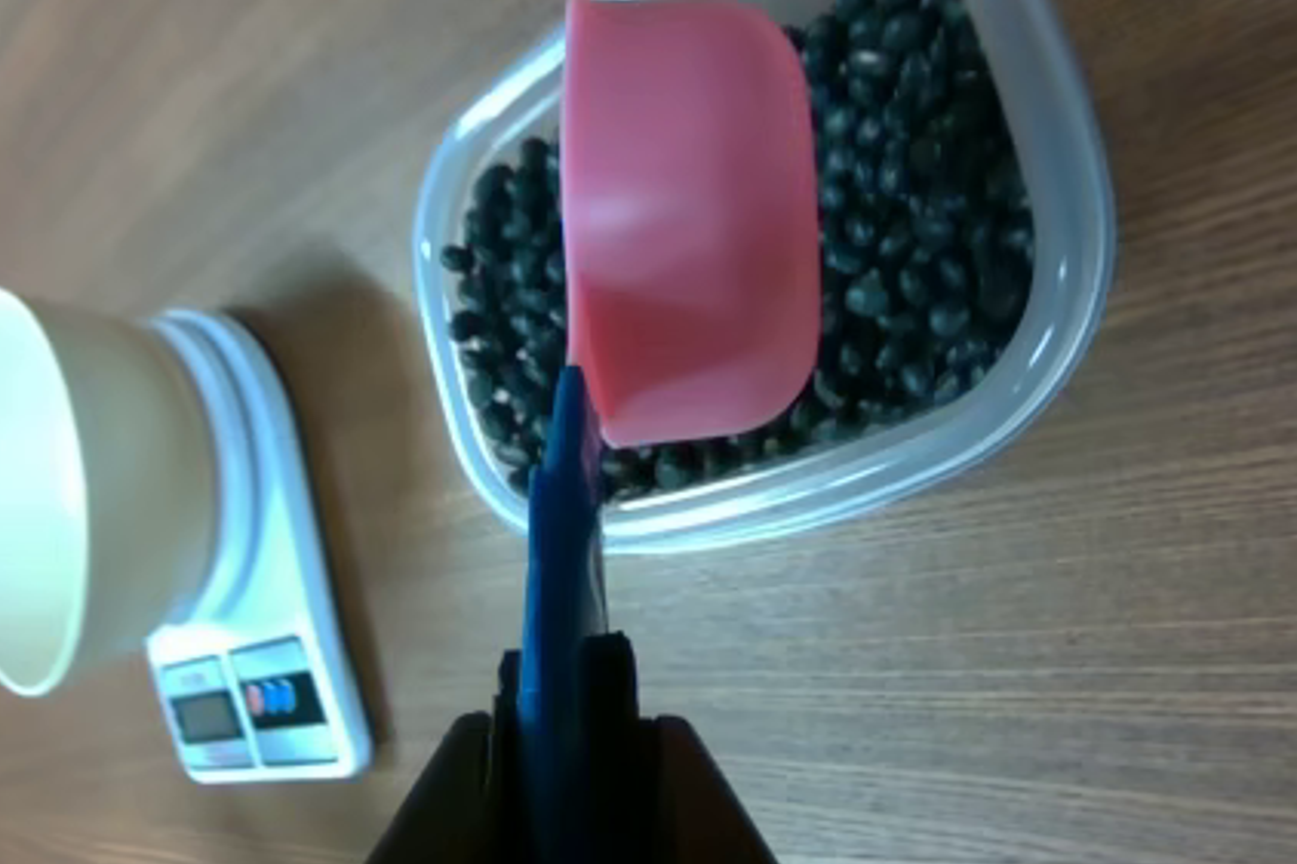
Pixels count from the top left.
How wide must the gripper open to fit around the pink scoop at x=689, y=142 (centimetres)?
3.5 centimetres.

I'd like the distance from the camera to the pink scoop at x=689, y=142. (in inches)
5.4 inches.

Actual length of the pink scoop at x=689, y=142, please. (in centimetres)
6.4 centimetres.

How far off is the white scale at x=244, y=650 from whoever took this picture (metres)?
0.442 metres.

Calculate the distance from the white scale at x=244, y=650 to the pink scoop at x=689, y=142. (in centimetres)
37.6 centimetres.

